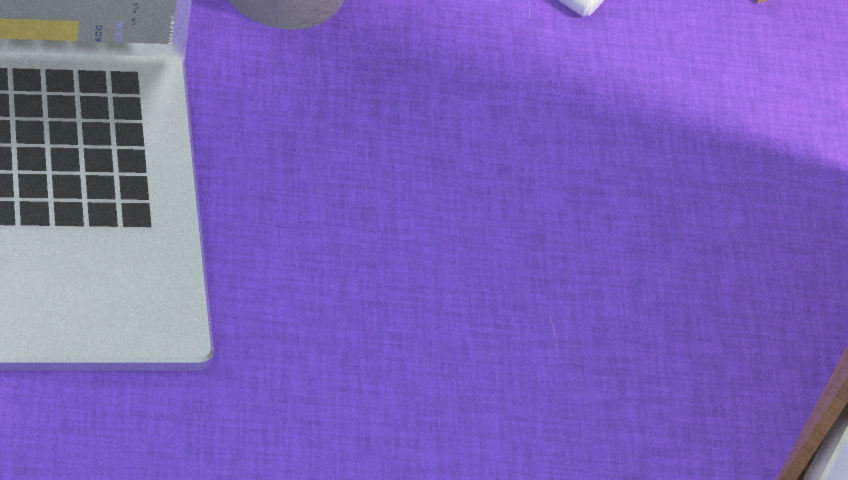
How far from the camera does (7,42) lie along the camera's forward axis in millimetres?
1484

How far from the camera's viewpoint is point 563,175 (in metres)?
1.539

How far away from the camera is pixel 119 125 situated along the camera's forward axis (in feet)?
4.832

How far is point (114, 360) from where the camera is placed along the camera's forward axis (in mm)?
1383

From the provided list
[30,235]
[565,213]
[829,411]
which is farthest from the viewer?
[565,213]

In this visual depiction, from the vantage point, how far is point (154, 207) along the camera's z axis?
1446 millimetres

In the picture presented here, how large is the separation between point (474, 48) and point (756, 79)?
184 mm

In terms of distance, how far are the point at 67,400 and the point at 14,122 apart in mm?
180

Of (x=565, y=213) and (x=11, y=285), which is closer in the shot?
(x=11, y=285)

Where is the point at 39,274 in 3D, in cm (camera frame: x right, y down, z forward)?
(-21.1, 1.9, 140.3)

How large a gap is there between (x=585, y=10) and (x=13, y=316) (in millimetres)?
435

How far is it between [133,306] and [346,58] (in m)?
0.239

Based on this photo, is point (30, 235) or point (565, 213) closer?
point (30, 235)

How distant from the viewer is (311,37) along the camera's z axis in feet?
5.116

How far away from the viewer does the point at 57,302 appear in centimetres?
139.5

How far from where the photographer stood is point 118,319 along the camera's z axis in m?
1.397

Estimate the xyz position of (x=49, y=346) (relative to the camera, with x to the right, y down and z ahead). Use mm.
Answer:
(-202, 58, 1378)

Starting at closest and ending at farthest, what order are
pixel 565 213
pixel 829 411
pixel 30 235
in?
1. pixel 829 411
2. pixel 30 235
3. pixel 565 213

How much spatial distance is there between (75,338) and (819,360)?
437mm

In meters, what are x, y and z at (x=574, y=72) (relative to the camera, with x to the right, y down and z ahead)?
(0.094, -0.104, 1.588)

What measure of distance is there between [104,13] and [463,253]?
25.1 centimetres

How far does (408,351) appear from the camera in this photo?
4.727ft
